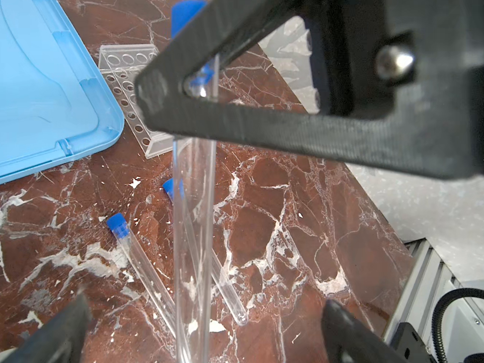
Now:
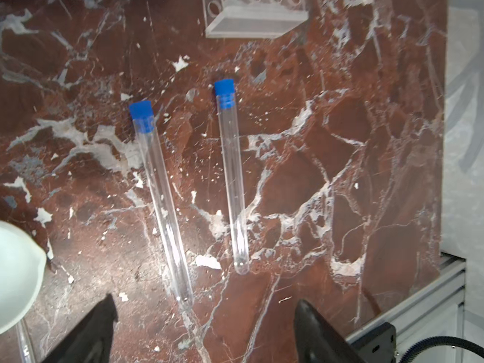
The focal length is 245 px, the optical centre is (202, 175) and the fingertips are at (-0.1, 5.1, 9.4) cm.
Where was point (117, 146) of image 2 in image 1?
[105, 256]
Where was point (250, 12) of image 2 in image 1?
[169, 134]
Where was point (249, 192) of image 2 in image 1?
[220, 251]
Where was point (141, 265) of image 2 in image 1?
[153, 354]
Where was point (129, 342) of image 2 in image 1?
out of view
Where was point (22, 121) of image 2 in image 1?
[28, 264]
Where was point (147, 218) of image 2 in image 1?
[145, 307]
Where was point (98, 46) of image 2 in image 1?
[75, 193]
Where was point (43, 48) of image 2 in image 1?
[37, 208]
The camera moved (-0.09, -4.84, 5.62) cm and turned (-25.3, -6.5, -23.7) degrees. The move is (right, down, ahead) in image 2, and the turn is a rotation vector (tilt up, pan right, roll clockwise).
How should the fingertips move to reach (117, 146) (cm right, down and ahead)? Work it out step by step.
In image 1: (105, 256)
Lens distortion: small, but non-square pixels can throw off triangulation
Estimated depth ≈ 17.9 cm
Right of the camera = (x − centre x) × depth / focal length = (117 − 202) × 17.9 / 245 = -6.2 cm
Down from the camera = (y − centre y) × depth / focal length = (146 − 175) × 17.9 / 245 = -2.1 cm
From the fingertips = (right, down, depth) − fingertips = (-6.2, -2.1, 17.9) − (-0.1, 5.1, 9.4) = (-6.1, -7.2, 8.5) cm
Is that point where the fingertips would close? no
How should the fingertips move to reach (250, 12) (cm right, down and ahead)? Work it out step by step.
In image 1: (169, 134)
Lens distortion: small, but non-square pixels can throw off triangulation
Estimated depth ≈ 18.0 cm
Right of the camera ≈ 3.5 cm
Down from the camera ≈ -11.2 cm
From the fingertips = (right, down, depth) − fingertips = (3.5, -11.2, 18.0) − (-0.1, 5.1, 9.4) = (3.6, -16.3, 8.6) cm
Is that point where the fingertips would close? no
